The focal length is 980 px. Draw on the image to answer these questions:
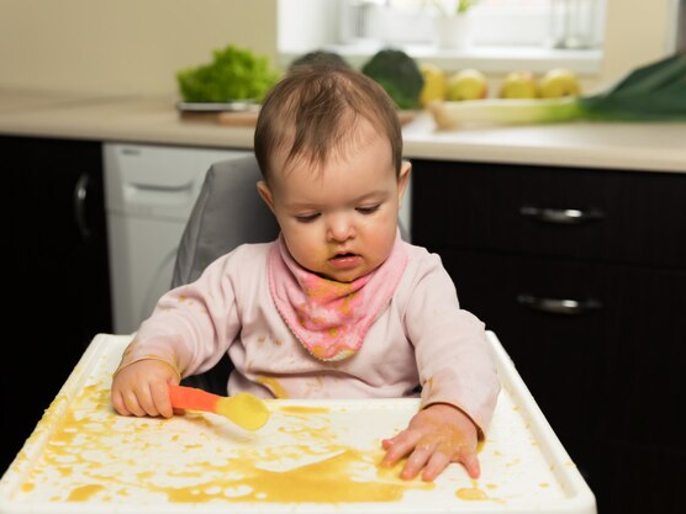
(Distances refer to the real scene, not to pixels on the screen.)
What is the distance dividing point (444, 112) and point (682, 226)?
550 mm

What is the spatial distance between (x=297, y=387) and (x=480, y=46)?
1.87m

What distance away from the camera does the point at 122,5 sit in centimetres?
290

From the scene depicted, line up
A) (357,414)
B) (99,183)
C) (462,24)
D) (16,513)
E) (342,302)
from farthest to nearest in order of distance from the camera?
(462,24) > (99,183) > (342,302) > (357,414) > (16,513)

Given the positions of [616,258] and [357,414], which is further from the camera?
[616,258]

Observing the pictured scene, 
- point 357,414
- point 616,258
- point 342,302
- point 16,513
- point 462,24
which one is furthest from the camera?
point 462,24

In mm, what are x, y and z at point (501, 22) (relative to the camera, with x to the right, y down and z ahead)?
(455, -673, 2817)

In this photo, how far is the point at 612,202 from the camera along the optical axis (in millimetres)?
1851

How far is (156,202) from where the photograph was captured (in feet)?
7.24

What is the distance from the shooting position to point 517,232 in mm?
1940

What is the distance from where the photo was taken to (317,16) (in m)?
2.90

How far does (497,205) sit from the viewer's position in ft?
6.37

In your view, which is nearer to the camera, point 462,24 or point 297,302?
point 297,302

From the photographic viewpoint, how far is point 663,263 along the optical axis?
184 centimetres

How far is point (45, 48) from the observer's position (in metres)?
3.03

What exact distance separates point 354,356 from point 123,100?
1.83 metres

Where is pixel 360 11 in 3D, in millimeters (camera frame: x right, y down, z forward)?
(54, -740, 2957)

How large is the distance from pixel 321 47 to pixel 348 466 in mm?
2183

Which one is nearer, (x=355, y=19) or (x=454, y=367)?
(x=454, y=367)

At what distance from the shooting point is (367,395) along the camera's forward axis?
1.20 metres

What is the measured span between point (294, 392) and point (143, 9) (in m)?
1.96

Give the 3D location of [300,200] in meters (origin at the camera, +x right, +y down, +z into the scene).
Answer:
(-0.05, -0.06, 1.08)

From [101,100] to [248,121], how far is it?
839mm
